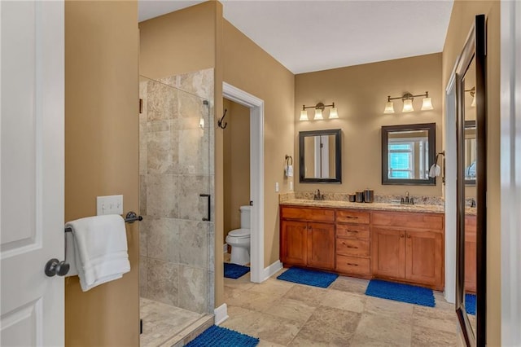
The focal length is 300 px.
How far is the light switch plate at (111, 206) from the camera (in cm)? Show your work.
Opposite edges: (96, 205), (123, 205)
True size ≈ 13.9 cm
Size in pixels = 123 - 96 = 27 px
Depth = focal length · true size / size in pixels = 300 · 13.9 / 27 = 154.4 cm
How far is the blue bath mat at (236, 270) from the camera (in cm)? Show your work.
Opposite edges: (223, 267), (249, 271)
True size ≈ 35.4 cm
Size in pixels = √((249 - 223)² + (271 - 267)²) = 26 px
Depth = focal length · true size / size in pixels = 300 · 35.4 / 26 = 408.5 cm
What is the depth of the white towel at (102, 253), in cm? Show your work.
Opposite edges: (87, 216), (87, 291)
True size ≈ 33.2 cm
Size in pixels = 291 - 216 = 75 px
Depth = focal length · true size / size in pixels = 300 · 33.2 / 75 = 132.8 cm
